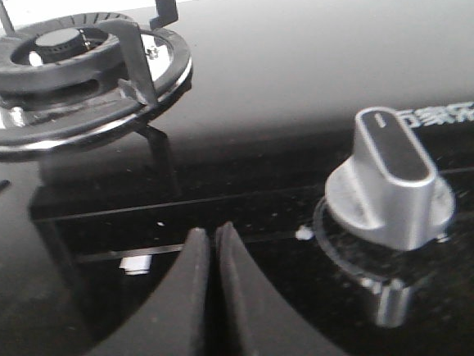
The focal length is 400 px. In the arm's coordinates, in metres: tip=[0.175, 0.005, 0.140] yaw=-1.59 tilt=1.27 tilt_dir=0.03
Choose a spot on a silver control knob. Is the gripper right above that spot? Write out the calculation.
Silver control knob: at (409, 193)
Spot straight below the gripper: (225, 334)
Offset right in the picture ≈ 0.060 m
Offset up in the picture ≈ 0.015 m
Picture right, in the arm's axes = (cos(yaw), sin(yaw)) = (cos(-1.59), sin(-1.59)) = (-0.019, -1.000)
Picture up, in the arm's axes = (-sin(yaw), cos(yaw)) = (1.000, -0.019)
Move = offset right × picture right + offset up × picture up = 0.060 × (-0.019, -1.000) + 0.015 × (1.000, -0.019) = (0.014, -0.060) m
Target = tip + move = (0.175, 0.005) + (0.014, -0.060) = (0.189, -0.055) m
Distance to move = √(0.014² + (-0.060)²) = 0.062 m
Lined up (within 0.02 m)? 0.062 ≥ 0.02, so no
